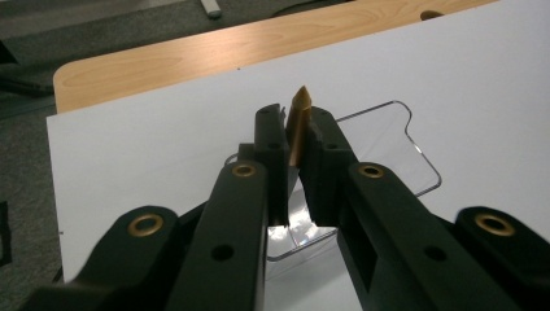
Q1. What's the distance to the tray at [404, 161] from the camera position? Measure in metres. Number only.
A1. 0.202

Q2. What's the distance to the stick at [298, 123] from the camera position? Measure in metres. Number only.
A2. 0.102

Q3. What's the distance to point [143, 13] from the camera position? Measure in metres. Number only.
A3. 1.334

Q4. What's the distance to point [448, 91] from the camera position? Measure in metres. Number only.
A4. 0.344

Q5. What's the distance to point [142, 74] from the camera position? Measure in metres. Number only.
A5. 0.340

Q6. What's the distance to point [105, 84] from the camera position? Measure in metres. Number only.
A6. 0.328

